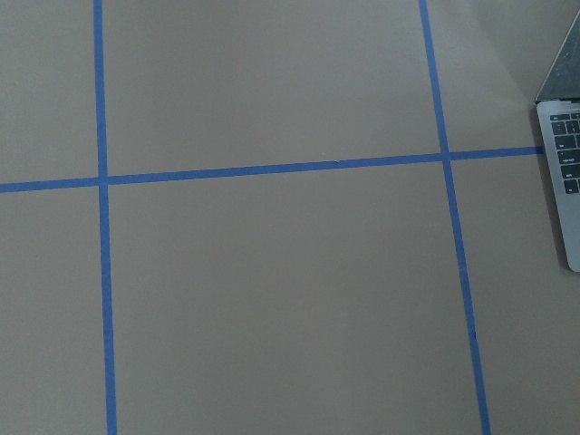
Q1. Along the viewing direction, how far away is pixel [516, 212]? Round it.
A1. About 51 cm

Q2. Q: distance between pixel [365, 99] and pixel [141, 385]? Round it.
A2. About 42 cm

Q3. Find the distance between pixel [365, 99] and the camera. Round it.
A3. About 52 cm

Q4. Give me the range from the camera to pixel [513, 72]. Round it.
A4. About 54 cm

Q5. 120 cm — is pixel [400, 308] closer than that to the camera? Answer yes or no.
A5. Yes

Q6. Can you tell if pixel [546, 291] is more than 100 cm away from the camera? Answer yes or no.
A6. No

